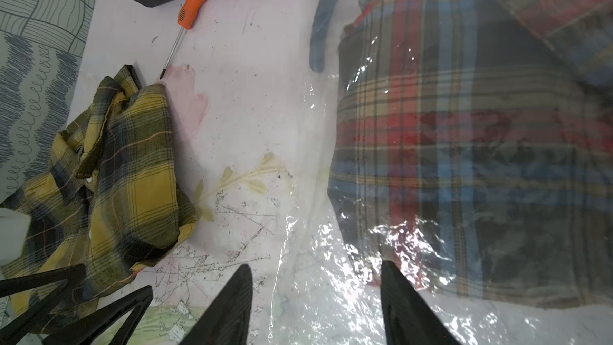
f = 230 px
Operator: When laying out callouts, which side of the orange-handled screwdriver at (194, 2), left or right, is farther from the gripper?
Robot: left
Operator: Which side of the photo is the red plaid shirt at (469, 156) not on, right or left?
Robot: left
